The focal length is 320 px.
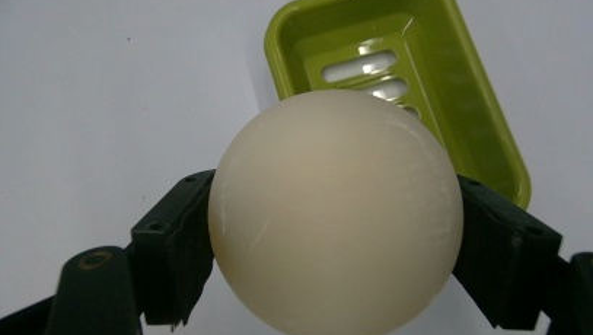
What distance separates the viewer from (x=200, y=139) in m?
0.175

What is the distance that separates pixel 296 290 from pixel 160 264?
30 millimetres

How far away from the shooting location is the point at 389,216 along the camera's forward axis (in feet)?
0.239

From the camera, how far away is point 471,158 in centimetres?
15.7

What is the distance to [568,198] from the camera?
16.3cm

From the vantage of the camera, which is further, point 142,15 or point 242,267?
point 142,15

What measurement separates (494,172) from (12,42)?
27.9cm

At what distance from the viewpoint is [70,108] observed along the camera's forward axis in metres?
0.181

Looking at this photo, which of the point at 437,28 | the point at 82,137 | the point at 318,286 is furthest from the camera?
the point at 82,137

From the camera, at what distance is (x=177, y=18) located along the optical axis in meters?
0.189

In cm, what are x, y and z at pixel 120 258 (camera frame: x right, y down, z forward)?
(-3.6, 1.9, 6.4)

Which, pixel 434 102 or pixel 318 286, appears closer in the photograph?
pixel 318 286

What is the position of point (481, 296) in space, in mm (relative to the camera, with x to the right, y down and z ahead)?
(44, 31, 75)

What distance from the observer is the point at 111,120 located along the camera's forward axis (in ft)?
0.588

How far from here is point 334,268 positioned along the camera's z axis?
72 mm

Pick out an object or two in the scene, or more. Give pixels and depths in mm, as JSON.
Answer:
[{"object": "soap", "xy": [334, 213], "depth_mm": 73}, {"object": "slotted green dish", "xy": [455, 101], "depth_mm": 157}]

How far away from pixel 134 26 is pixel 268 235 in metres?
0.178

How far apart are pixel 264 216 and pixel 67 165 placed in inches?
6.23
